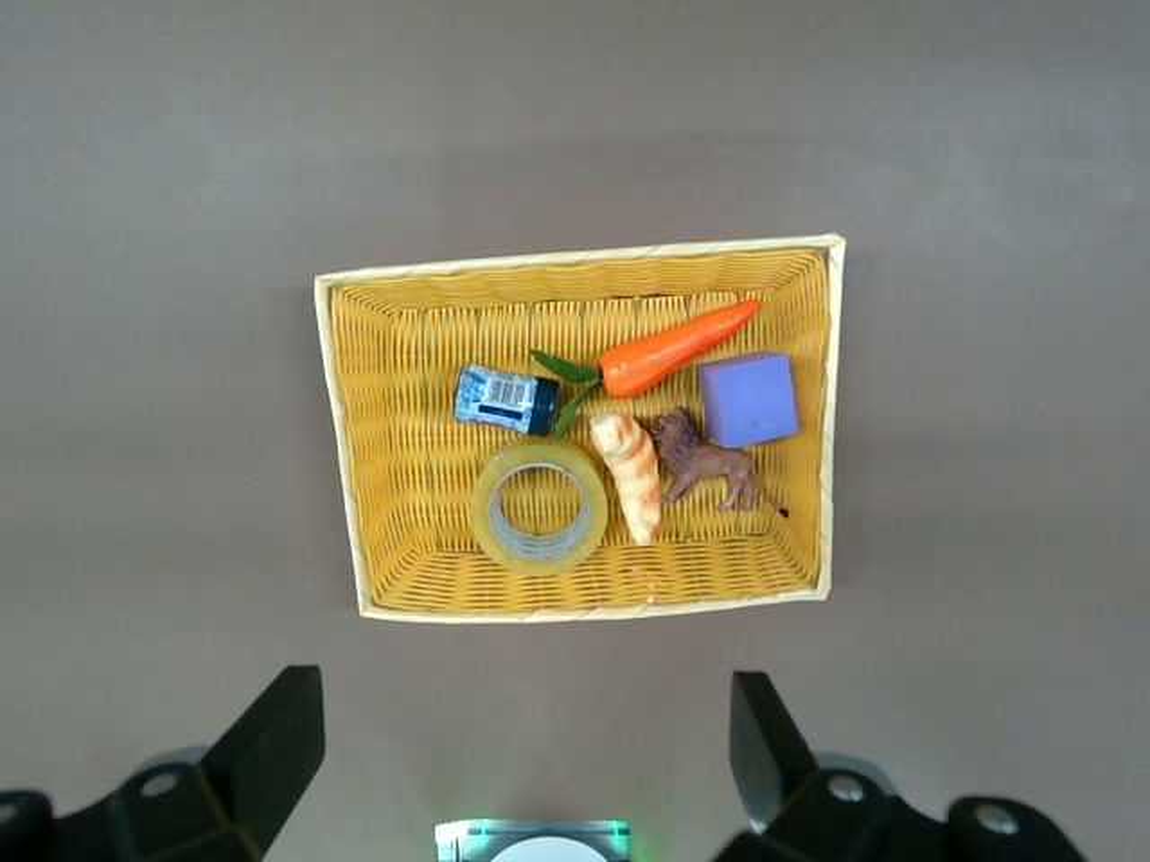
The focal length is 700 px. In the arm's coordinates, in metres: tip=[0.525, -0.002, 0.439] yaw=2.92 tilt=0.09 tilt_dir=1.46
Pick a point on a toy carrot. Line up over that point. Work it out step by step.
Toy carrot: pixel (633, 367)
Spot straight below the gripper: (555, 406)
Gap right in the image ≈ 0.061 m
Gap up in the image ≈ 0.030 m
Image right, in the arm's axes = (cos(yaw), sin(yaw)) = (cos(2.92), sin(2.92)) = (-0.976, 0.220)
Image up, in the arm's axes = (-sin(yaw), cos(yaw)) = (-0.220, -0.976)
Move = gap right × image right + gap up × image up = 0.061 × (-0.976, 0.220) + 0.030 × (-0.220, -0.976) = (-0.066, -0.016) m
Goal = tip + move = (0.525, -0.002) + (-0.066, -0.016) = (0.459, -0.018) m
Distance to move = √((-0.066)² + (-0.016)²) = 0.068 m
Already lined up (within 0.02 m)? 0.068 ≥ 0.02, so no
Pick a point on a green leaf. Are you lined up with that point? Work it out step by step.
Green leaf: pixel (572, 372)
Spot straight below the gripper: (555, 406)
Gap right in the image ≈ 0.013 m
Gap up in the image ≈ 0.024 m
Image right, in the arm's axes = (cos(yaw), sin(yaw)) = (cos(2.92), sin(2.92)) = (-0.976, 0.220)
Image up, in the arm's axes = (-sin(yaw), cos(yaw)) = (-0.220, -0.976)
Move = gap right × image right + gap up × image up = 0.013 × (-0.976, 0.220) + 0.024 × (-0.220, -0.976) = (-0.018, -0.021) m
Goal = tip + move = (0.525, -0.002) + (-0.018, -0.021) = (0.507, -0.023) m
Distance to move = √((-0.018)² + (-0.021)²) = 0.028 m
Lined up (within 0.02 m)? 0.028 ≥ 0.02, so no
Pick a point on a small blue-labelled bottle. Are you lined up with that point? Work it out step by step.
Small blue-labelled bottle: pixel (521, 403)
Spot straight below the gripper: (555, 406)
Gap right in the image ≈ -0.027 m
Gap up in the image ≈ 0.004 m
Image right, in the arm's axes = (cos(yaw), sin(yaw)) = (cos(2.92), sin(2.92)) = (-0.976, 0.220)
Image up, in the arm's axes = (-sin(yaw), cos(yaw)) = (-0.220, -0.976)
Move = gap right × image right + gap up × image up = -0.027 × (-0.976, 0.220) + 0.004 × (-0.220, -0.976) = (0.025, -0.010) m
Goal = tip + move = (0.525, -0.002) + (0.025, -0.010) = (0.550, -0.012) m
Distance to move = √(0.025² + (-0.010)²) = 0.027 m
Lined up (within 0.02 m)? 0.027 ≥ 0.02, so no
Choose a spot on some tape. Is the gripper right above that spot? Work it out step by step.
Tape: pixel (521, 552)
Spot straight below the gripper: (555, 406)
Gap right in the image ≈ -0.030 m
Gap up in the image ≈ -0.122 m
Image right, in the arm's axes = (cos(yaw), sin(yaw)) = (cos(2.92), sin(2.92)) = (-0.976, 0.220)
Image up, in the arm's axes = (-sin(yaw), cos(yaw)) = (-0.220, -0.976)
Move = gap right × image right + gap up × image up = -0.030 × (-0.976, 0.220) + (-0.122) × (-0.220, -0.976) = (0.056, 0.112) m
Goal = tip + move = (0.525, -0.002) + (0.056, 0.112) = (0.581, 0.110) m
Distance to move = √(0.056² + 0.112²) = 0.125 m
Lined up (within 0.02 m)? 0.125 ≥ 0.02, so no
